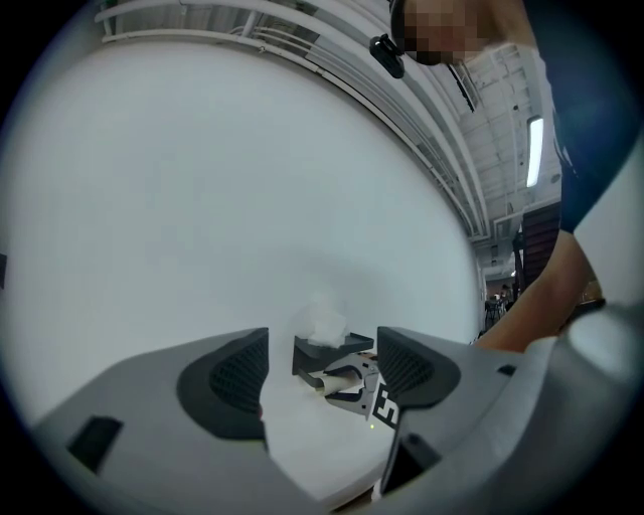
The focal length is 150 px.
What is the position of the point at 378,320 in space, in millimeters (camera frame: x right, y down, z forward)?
(192, 215, 471)

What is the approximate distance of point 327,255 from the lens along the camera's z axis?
0.41 m

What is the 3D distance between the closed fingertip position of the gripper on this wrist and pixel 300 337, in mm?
257

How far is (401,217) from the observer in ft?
2.31

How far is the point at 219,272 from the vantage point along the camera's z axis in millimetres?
262

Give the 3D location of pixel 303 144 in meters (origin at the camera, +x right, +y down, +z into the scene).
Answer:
(-0.064, -0.385, 0.446)

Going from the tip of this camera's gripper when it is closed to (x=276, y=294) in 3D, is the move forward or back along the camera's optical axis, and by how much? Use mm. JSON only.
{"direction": "forward", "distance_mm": 205}

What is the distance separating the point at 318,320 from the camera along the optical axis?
35.7 cm

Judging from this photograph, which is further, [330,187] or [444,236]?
[444,236]

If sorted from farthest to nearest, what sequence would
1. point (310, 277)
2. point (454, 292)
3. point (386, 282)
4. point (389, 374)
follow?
point (454, 292), point (386, 282), point (310, 277), point (389, 374)

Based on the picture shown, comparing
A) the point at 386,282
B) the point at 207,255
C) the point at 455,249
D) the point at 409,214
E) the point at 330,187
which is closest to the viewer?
the point at 207,255

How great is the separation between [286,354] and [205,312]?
0.624ft

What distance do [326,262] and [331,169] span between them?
33.7 cm

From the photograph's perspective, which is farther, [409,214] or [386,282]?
[409,214]

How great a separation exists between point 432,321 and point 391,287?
0.48 metres

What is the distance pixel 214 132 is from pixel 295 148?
24.6 cm

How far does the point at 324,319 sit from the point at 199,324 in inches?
10.03

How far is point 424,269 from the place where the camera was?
0.75 meters

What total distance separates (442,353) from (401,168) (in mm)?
1197

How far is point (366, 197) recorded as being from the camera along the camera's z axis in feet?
1.86

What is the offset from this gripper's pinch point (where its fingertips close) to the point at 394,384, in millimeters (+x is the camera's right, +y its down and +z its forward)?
(32, 18, -46)

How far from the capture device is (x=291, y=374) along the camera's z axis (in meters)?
0.29

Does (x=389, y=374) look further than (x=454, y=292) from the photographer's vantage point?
No

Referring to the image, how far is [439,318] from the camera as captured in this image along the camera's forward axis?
787 millimetres

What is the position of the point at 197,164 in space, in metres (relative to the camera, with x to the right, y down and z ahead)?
(-0.290, -0.216, 0.261)

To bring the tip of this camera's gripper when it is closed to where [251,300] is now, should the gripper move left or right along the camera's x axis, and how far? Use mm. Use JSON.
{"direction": "left", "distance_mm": 152}

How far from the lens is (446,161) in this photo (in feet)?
3.84
